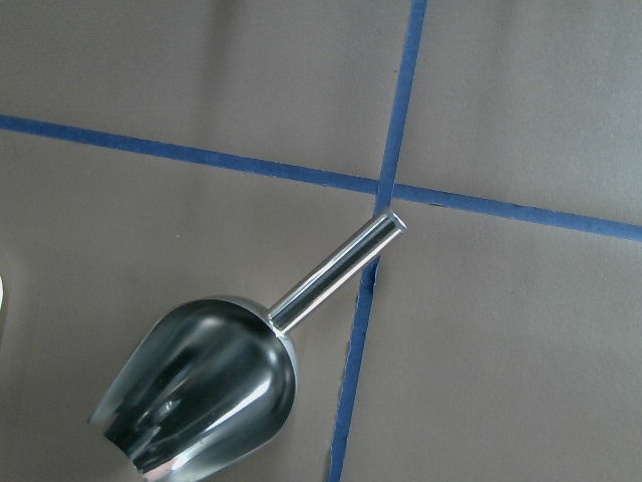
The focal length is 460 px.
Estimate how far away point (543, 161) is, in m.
0.31
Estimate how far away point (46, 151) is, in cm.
32.2
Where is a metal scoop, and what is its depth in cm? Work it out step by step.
Location: (204, 391)
Endpoints: (132, 462), (379, 215)
Apparent span = sqrt((379 - 132)**2 + (462 - 215)**2) = 349 px
Real span ~ 22.2 cm
Distance = focal length * real span / apparent span = 460 * 22.2 / 349 = 29.3 cm
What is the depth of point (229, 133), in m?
0.32
